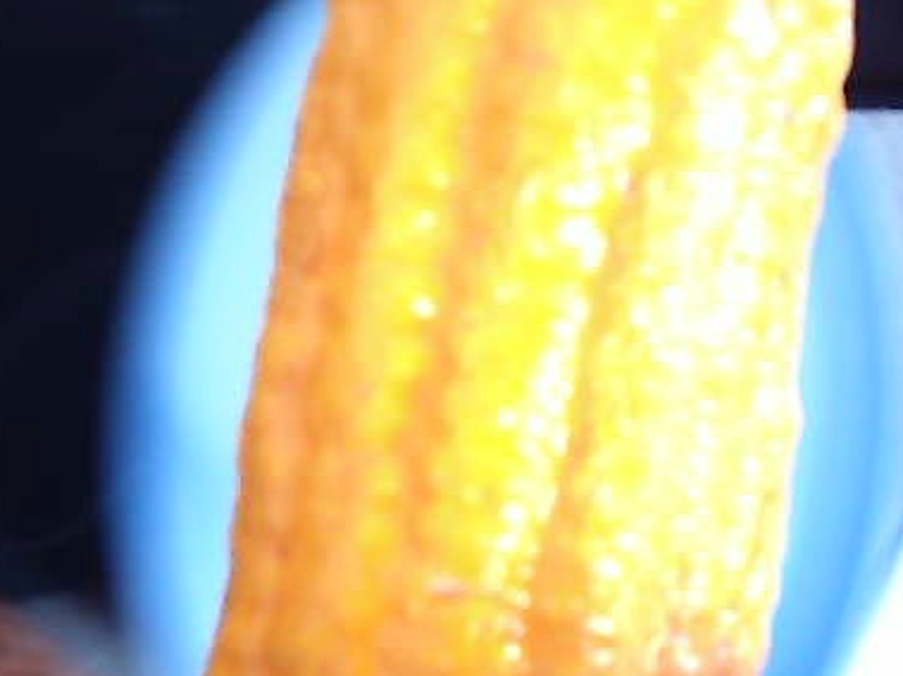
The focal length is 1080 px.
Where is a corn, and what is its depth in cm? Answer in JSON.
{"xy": [518, 498], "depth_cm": 7.2}
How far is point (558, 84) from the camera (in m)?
0.073
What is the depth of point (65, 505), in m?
0.247
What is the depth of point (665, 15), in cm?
7.4
